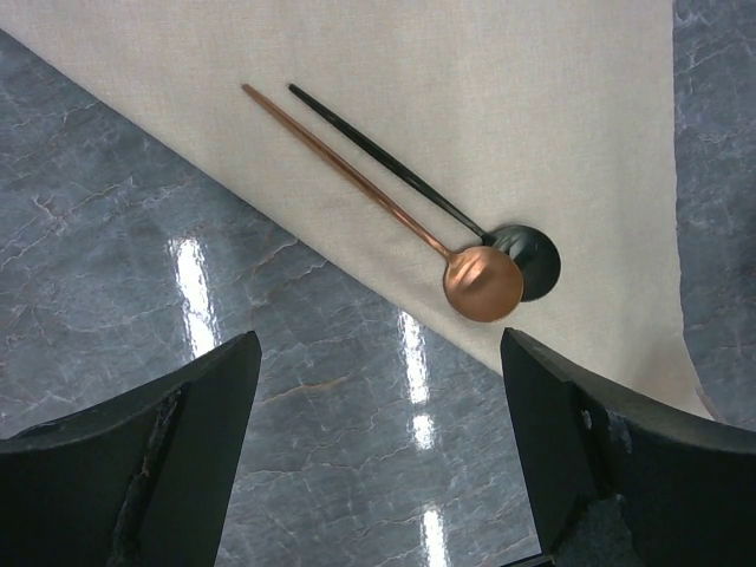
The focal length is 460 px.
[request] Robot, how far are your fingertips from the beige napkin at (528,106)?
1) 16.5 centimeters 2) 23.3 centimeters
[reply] 2) 23.3 centimeters
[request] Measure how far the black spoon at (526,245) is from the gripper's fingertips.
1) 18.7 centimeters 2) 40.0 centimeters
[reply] 1) 18.7 centimeters
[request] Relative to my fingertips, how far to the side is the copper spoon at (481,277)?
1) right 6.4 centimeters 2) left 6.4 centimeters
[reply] 1) right 6.4 centimeters
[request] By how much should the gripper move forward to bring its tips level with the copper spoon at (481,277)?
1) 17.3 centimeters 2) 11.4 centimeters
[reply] 2) 11.4 centimeters
